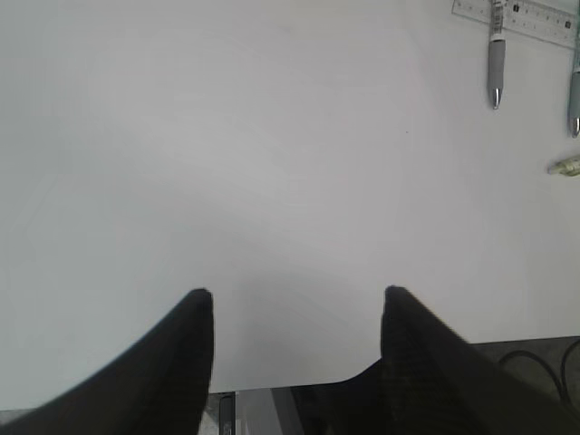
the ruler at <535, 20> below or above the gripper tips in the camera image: above
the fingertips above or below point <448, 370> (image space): above
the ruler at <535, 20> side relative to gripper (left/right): right
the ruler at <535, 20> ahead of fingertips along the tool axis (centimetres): 30.9
